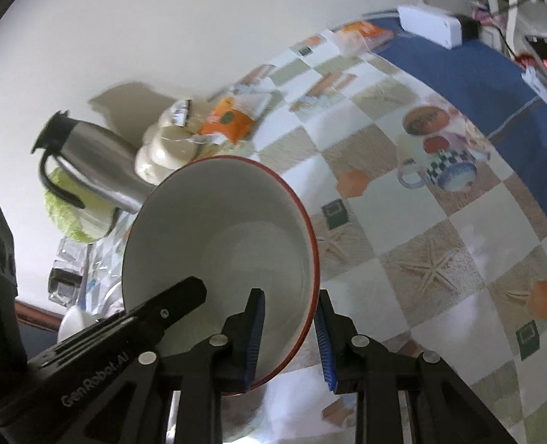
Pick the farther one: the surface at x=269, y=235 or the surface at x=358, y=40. That would be the surface at x=358, y=40.
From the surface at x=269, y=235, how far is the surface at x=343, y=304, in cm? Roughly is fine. That's roughly 8 cm.
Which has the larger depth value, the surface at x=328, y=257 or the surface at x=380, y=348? Looks like the surface at x=328, y=257.
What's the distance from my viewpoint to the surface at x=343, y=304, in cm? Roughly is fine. Somewhere near 17 cm.
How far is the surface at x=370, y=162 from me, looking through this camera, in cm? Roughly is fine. About 20 cm.
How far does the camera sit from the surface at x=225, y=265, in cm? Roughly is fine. The surface at x=225, y=265 sits about 16 cm away.
